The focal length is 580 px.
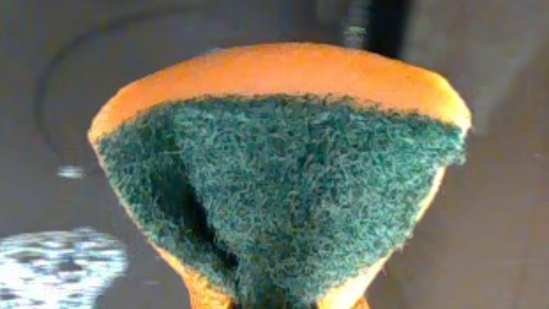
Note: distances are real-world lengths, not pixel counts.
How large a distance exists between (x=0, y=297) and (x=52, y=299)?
0.016 metres

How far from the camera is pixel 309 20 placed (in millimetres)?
163

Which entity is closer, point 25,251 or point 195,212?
point 195,212

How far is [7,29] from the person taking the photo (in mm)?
164

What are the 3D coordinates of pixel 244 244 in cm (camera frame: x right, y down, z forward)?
(-0.4, 1.3, 8.5)

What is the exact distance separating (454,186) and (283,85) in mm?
121

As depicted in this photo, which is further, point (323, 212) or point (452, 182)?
point (452, 182)

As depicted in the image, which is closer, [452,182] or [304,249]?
[304,249]

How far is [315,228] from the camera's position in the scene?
83 mm

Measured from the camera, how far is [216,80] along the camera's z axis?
81 mm

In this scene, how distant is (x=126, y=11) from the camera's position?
164 millimetres

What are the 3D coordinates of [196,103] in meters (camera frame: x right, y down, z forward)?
(-0.011, -0.007, 0.078)

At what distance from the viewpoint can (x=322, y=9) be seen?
0.534ft

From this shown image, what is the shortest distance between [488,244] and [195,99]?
0.464 ft

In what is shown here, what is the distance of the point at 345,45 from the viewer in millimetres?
165

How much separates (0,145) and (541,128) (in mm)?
167

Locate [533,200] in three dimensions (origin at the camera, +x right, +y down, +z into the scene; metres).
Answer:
(0.084, 0.015, 0.185)

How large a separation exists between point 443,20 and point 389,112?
10.7 centimetres

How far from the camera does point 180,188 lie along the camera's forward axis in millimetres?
83

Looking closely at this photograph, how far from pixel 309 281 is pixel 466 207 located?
114 mm

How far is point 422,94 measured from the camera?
3.10 inches
